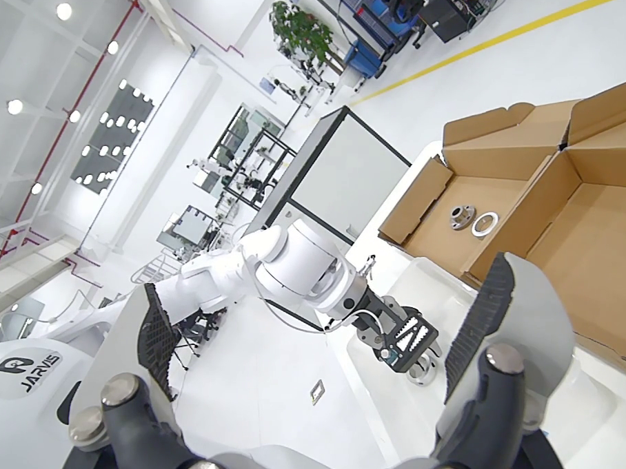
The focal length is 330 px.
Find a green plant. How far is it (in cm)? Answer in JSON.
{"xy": [299, 31], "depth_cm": 490.1}
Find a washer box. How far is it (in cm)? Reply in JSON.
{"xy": [495, 152], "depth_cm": 57.2}
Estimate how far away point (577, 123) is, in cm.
42.4
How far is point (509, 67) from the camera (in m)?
2.281
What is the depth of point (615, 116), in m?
0.430
